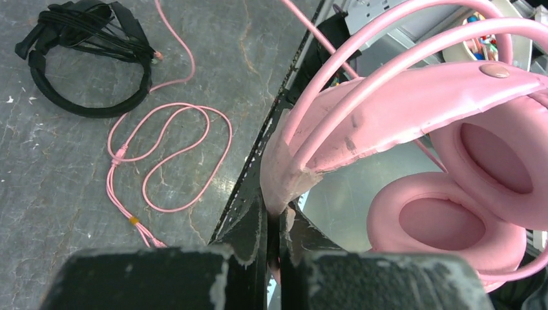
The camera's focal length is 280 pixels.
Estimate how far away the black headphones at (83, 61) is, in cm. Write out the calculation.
True size ≈ 16.7 cm
Edge pixels: (39, 89), (140, 26)
Apparent size = √((140 - 39)² + (89 - 26)²) = 119 px
Distance = focal length · true size / apparent size = 280 · 16.7 / 119 = 39.3 cm
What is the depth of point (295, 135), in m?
0.11
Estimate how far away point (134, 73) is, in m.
0.48
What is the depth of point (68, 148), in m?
0.41
